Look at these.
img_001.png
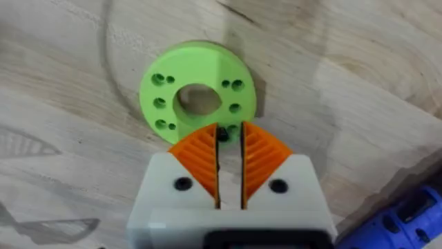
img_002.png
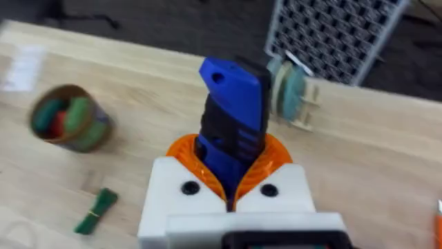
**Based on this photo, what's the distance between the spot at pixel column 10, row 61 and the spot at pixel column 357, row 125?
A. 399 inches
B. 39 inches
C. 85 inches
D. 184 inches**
B. 39 inches

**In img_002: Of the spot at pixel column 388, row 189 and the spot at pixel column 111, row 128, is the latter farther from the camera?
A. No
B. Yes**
B. Yes

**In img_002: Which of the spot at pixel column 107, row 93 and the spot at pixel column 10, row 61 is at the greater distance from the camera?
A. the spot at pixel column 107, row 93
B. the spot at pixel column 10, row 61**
B. the spot at pixel column 10, row 61

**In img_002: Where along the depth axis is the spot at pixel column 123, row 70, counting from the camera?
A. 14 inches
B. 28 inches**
B. 28 inches

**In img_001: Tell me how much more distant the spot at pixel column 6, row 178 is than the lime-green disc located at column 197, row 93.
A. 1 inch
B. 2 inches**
B. 2 inches

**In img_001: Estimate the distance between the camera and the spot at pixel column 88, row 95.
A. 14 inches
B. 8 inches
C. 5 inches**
B. 8 inches

